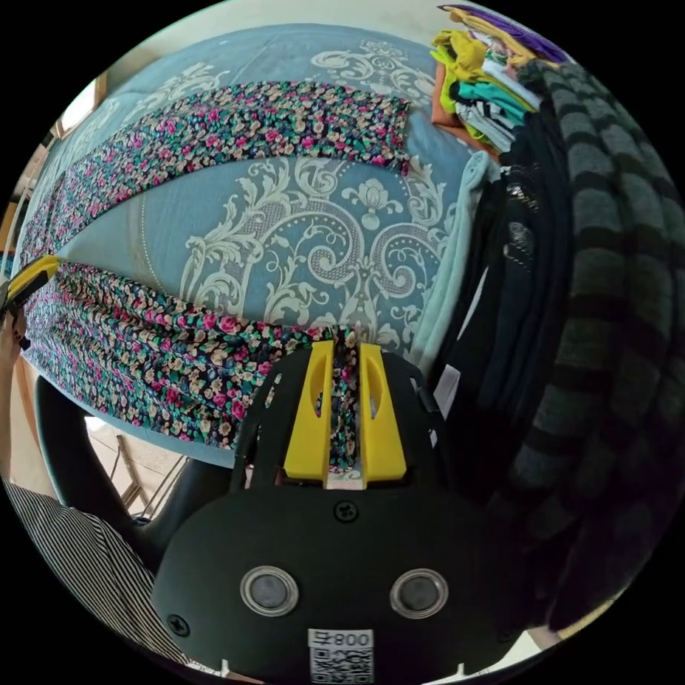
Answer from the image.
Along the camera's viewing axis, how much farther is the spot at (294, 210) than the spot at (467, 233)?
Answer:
2.3 cm
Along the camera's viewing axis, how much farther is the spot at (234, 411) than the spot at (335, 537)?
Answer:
12.9 cm
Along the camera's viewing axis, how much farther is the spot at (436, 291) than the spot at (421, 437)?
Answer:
9.2 cm
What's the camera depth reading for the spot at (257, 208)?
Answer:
16.0 cm
